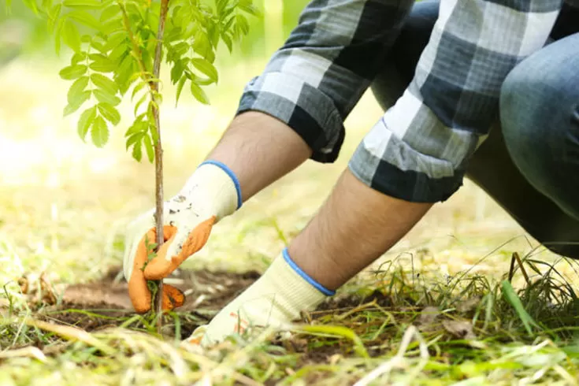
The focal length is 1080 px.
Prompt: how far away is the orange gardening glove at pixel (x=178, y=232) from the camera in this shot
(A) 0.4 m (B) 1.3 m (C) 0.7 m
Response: B

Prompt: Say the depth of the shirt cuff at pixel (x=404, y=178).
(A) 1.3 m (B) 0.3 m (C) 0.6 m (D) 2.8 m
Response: A

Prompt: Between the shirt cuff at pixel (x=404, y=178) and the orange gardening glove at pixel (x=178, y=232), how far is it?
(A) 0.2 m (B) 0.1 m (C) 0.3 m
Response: C

